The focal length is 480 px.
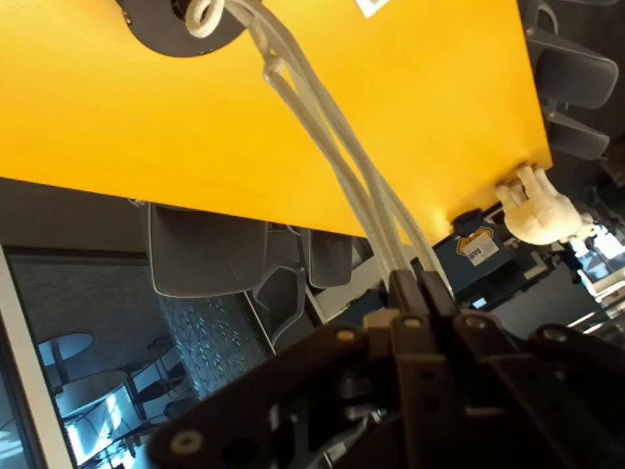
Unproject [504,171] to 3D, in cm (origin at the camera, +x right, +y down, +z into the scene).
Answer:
(99.3, -32.6, 243.8)

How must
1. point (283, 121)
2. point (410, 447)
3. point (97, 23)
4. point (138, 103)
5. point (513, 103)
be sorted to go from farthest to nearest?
point (513, 103) → point (283, 121) → point (138, 103) → point (97, 23) → point (410, 447)

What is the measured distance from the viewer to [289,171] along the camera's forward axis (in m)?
1.331

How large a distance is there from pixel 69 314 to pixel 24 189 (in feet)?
4.801

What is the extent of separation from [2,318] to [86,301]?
1024mm

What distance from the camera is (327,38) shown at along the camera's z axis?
940 mm

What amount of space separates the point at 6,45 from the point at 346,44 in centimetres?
59.7

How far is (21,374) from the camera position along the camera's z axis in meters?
2.394

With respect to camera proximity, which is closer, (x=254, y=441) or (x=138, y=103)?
(x=254, y=441)

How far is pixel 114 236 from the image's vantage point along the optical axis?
10.139ft

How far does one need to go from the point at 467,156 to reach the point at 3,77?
1664mm

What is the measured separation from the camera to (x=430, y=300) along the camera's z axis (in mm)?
146

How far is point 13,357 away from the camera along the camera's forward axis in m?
2.409

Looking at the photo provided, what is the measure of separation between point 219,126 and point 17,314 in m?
2.120

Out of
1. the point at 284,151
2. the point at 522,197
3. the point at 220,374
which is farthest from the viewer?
the point at 220,374

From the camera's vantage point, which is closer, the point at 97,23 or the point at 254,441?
the point at 254,441

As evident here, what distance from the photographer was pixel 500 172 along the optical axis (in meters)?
2.410

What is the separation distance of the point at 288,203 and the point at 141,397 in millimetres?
4174

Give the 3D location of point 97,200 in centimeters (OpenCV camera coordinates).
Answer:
(-119.4, -18.7, 271.3)

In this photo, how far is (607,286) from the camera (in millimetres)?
8379

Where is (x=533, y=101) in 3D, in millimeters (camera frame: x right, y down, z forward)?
(837, -502, 1779)

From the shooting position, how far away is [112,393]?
473.4cm

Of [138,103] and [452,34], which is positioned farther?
[452,34]
